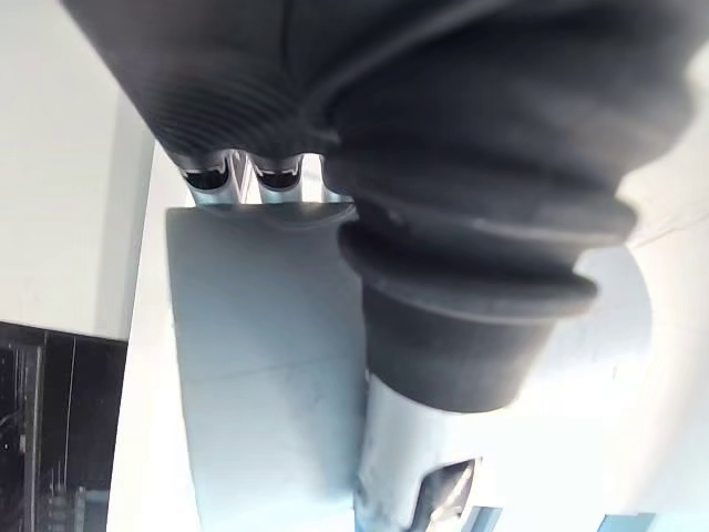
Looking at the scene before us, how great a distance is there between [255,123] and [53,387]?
674mm

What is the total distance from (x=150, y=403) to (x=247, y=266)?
1.759 feet

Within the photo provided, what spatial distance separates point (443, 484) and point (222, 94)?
95 mm

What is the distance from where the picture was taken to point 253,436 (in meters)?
0.075

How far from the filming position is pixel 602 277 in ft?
0.309

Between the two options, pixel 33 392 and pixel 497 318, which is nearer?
pixel 497 318

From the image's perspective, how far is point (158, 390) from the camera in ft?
1.621

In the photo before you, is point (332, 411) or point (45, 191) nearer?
point (332, 411)

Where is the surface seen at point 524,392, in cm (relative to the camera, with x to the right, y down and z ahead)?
(4.0, 2.9, 8.4)

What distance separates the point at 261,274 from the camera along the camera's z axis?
87 mm

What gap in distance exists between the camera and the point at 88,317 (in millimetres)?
490

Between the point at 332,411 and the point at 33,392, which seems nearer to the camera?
the point at 332,411

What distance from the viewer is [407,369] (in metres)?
0.071

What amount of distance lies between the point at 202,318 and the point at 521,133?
7.6cm

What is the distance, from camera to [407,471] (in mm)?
75

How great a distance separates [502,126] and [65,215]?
0.582 meters

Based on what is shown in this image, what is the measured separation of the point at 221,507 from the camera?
0.073 meters

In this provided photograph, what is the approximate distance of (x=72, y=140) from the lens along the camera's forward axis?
42.5 cm

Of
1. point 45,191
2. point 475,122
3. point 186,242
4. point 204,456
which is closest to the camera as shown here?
point 475,122

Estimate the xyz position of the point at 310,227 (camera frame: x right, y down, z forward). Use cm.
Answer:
(-1.5, -1.3, 9.2)

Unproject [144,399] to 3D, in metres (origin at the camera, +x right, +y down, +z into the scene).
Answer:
(-0.322, 0.182, 0.495)

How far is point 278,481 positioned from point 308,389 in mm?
21

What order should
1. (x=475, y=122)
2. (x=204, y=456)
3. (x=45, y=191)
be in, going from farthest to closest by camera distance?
(x=45, y=191)
(x=204, y=456)
(x=475, y=122)
